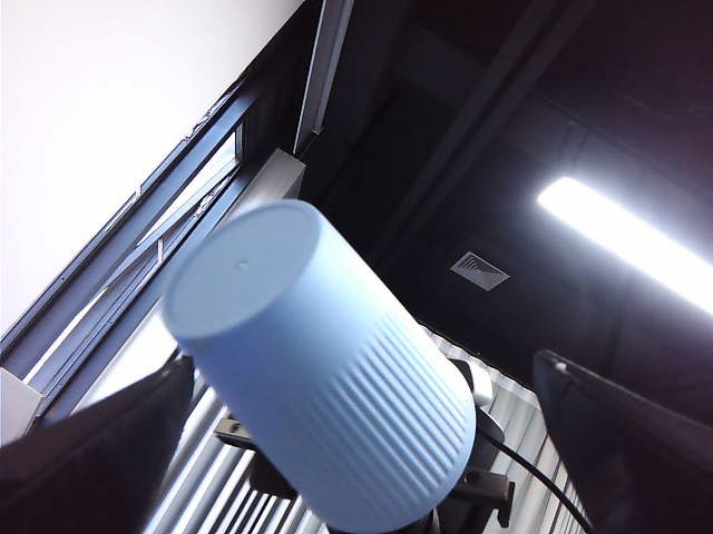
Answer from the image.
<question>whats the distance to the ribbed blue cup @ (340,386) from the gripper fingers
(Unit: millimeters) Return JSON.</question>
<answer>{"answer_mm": 8}</answer>
